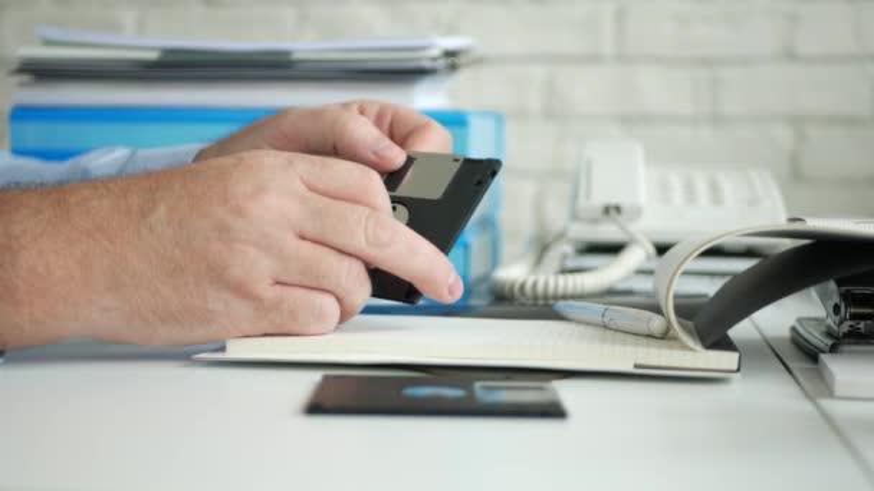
Input: Depth reading at the black floppy disk at 433,398? Measure in cm. Tell me briefly.
Output: Looks like 59.8 cm.
Input: Any idea how wide the pen at 614,318 is? Measure in cm. Tell me briefly.
Output: Somewhere near 0.9 cm.
Input: Tell me which is bigger: the notebook or the black floppy disk at 433,398. Answer in a sentence.
Output: I think the notebook.
Input: Estimate the distance between the camera and the notebook. Measure in cm. Answer in a sentence.
Output: The camera is 64.7 cm from the notebook.
